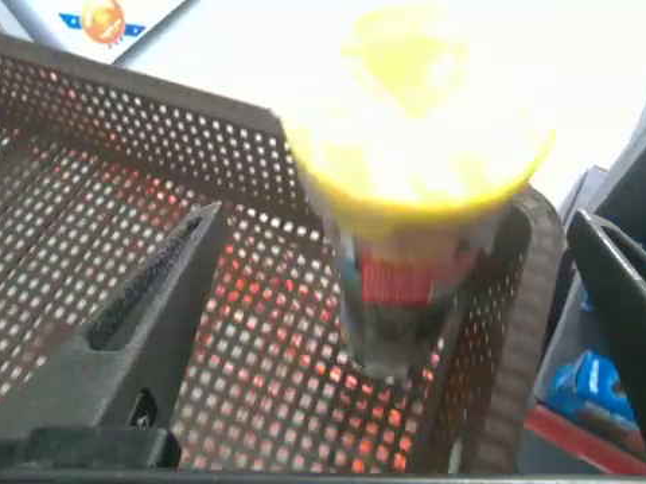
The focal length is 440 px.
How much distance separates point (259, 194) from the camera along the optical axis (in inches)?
13.41

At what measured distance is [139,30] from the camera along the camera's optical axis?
1.373 metres

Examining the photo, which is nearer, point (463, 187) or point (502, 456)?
point (463, 187)

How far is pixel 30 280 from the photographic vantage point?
1.110 feet

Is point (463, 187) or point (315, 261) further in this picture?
point (315, 261)

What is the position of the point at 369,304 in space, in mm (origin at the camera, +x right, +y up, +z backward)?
(16, -21, -151)

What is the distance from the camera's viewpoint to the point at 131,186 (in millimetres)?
369

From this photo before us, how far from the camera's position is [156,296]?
9.4cm

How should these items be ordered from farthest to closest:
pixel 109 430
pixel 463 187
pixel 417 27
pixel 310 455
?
pixel 310 455, pixel 417 27, pixel 463 187, pixel 109 430

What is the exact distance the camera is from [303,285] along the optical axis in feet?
1.039

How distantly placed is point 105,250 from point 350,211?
11.44 inches

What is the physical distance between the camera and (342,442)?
0.880 ft

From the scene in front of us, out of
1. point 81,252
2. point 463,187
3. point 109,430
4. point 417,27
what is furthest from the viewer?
point 81,252

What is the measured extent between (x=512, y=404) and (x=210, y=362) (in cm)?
18.8

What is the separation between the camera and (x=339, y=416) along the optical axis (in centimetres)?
27.6

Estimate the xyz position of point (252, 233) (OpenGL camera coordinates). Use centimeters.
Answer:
(-5.2, 0.7, -34.1)

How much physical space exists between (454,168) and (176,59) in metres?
1.565

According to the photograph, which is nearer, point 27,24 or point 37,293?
point 37,293

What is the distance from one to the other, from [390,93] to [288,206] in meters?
0.223

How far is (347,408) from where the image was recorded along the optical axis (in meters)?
0.278

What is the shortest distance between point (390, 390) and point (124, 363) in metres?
0.228

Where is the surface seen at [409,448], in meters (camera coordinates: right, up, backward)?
(0.053, -0.125, -0.263)

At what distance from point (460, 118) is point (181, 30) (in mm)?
1659
